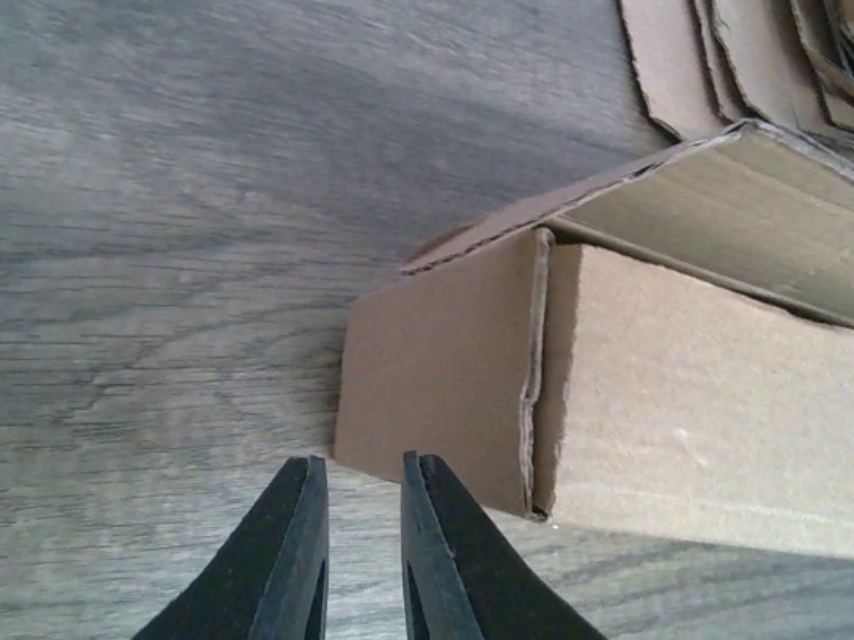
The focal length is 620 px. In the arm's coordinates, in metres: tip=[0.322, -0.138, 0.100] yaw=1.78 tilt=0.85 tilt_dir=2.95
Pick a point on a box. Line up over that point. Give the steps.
Box: at (623, 353)
Spot straight below the gripper: (238, 488)
Gap right in the image ≈ 0.045 m
Gap up in the image ≈ 0.022 m
Image right, in the arm's axes = (cos(yaw), sin(yaw)) = (cos(1.78), sin(1.78)) = (-0.208, 0.978)
Image up, in the arm's axes = (-sin(yaw), cos(yaw)) = (-0.978, -0.208)
Move = gap right * image right + gap up * image up = 0.045 * (-0.208, 0.978) + 0.022 * (-0.978, -0.208) = (-0.031, 0.039) m
Target = tip + move = (0.322, -0.138) + (-0.031, 0.039) = (0.291, -0.099) m
Distance to move = sqrt((-0.031)^2 + 0.039^2) = 0.050 m
Lined up already (within 0.02 m)? 0.050 >= 0.02, so no
